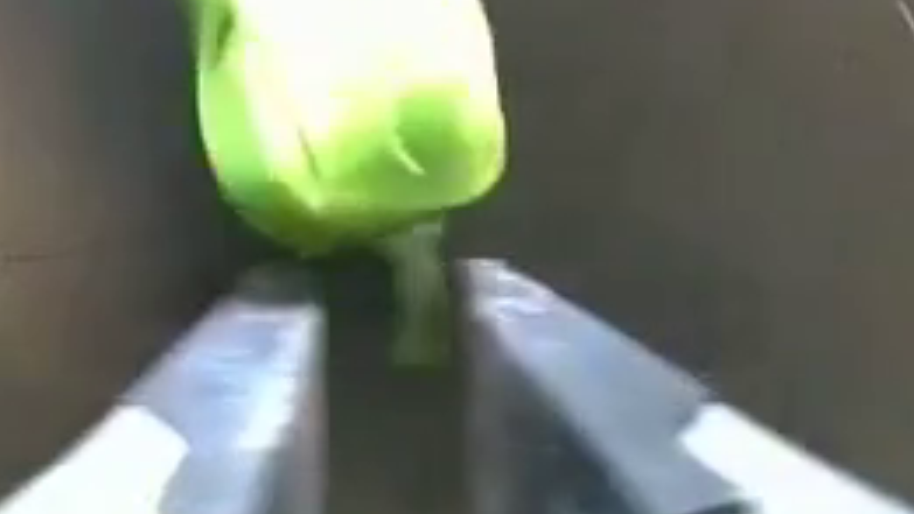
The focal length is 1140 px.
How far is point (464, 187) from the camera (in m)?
0.094
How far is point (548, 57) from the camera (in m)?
0.113
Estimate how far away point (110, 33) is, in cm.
11.0
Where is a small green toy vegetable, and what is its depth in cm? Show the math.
Pixel: (337, 82)
Opposite edges: (201, 127), (494, 75)
Apparent size = √((494 - 201)² + (127 - 75)²) = 298 px
Physical size ≈ 2.6 cm
Depth = focal length × physical size / apparent size = 1140 × 2.6 / 298 = 9.9 cm
